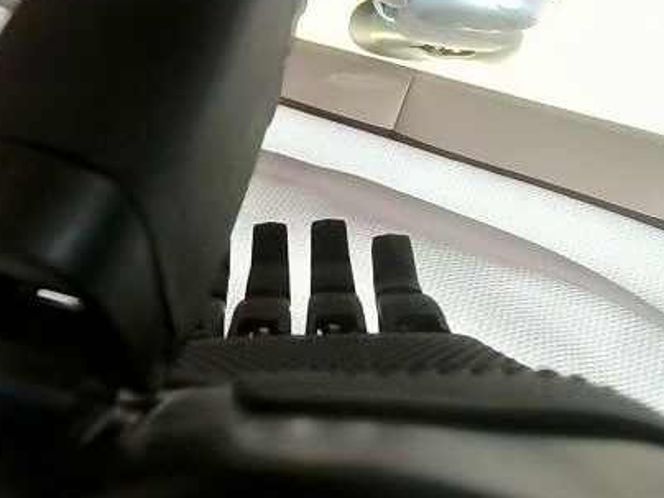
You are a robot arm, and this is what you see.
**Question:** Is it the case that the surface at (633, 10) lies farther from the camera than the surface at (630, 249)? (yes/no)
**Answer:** Yes

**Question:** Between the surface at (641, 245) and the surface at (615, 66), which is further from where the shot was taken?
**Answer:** The surface at (615, 66)

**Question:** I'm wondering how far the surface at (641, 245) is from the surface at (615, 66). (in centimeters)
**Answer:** 23.2 centimeters

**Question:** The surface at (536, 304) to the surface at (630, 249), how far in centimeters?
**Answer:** 12.7 centimeters

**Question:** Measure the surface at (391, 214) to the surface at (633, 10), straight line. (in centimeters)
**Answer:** 37.1 centimeters

